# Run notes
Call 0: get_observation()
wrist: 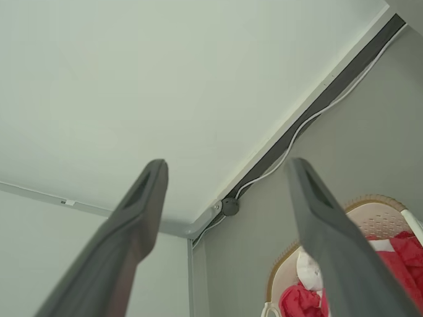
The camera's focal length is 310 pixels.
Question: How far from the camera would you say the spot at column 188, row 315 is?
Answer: 0.787 m

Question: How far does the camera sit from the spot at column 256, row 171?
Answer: 0.805 m

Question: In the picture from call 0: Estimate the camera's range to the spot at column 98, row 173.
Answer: 0.780 m

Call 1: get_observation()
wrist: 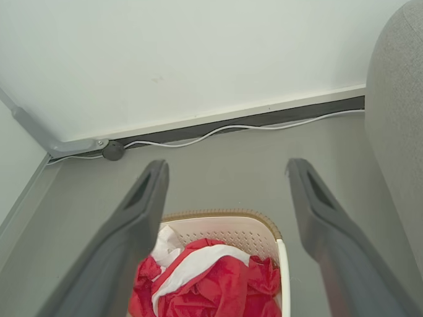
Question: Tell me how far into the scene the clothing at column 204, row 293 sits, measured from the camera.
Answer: 0.414 m

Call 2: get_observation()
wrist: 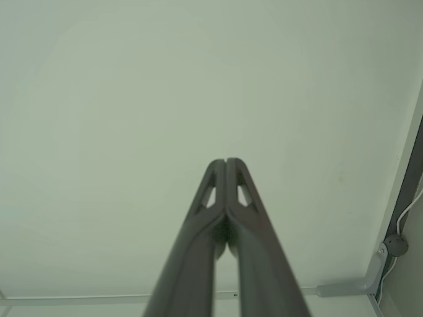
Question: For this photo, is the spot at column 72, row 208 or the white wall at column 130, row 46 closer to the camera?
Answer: The white wall at column 130, row 46

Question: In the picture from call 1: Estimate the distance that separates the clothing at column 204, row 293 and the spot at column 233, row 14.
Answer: 0.465 m

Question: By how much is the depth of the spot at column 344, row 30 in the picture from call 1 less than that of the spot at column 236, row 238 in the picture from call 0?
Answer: 0.282 m

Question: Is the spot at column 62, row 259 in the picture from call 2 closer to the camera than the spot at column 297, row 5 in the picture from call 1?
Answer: No

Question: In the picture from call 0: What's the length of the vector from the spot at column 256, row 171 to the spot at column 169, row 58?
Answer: 0.375 m

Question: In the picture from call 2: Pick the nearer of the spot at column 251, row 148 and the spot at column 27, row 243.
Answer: The spot at column 251, row 148

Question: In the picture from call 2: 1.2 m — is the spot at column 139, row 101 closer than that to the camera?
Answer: Yes

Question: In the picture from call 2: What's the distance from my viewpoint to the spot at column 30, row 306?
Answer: 0.880 m

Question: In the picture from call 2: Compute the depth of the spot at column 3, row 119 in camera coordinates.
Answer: 0.600 m

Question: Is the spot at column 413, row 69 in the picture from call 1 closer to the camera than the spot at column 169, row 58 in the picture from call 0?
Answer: Yes

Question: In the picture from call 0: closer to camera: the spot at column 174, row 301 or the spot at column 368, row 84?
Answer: The spot at column 368, row 84

